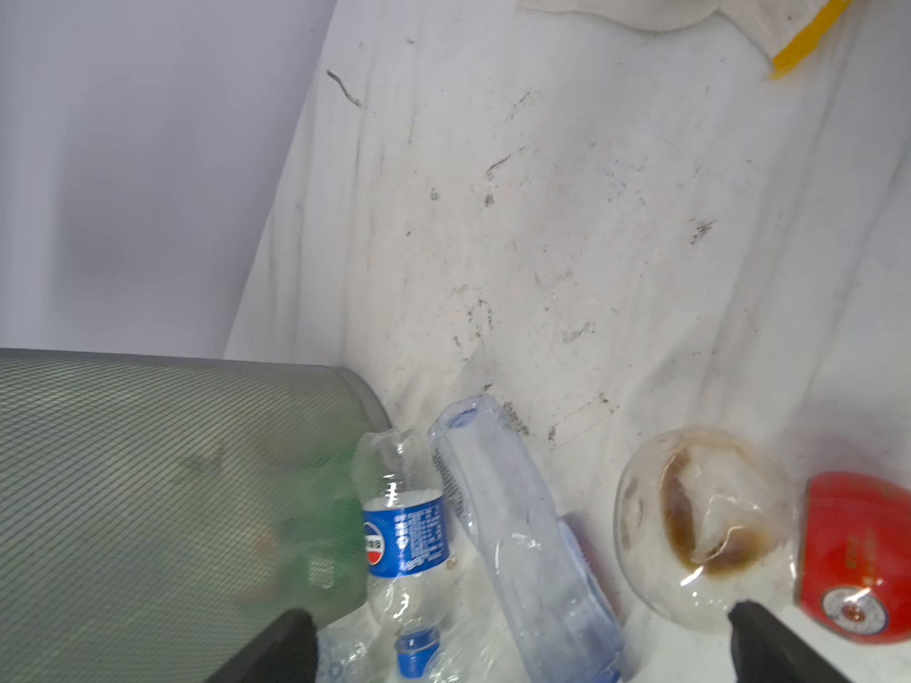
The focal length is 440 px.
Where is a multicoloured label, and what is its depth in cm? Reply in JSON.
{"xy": [405, 533], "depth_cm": 28.8}
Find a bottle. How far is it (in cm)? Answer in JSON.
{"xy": [843, 547], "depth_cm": 14.7}
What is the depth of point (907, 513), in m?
0.15
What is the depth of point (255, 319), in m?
0.52
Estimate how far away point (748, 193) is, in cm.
20.8
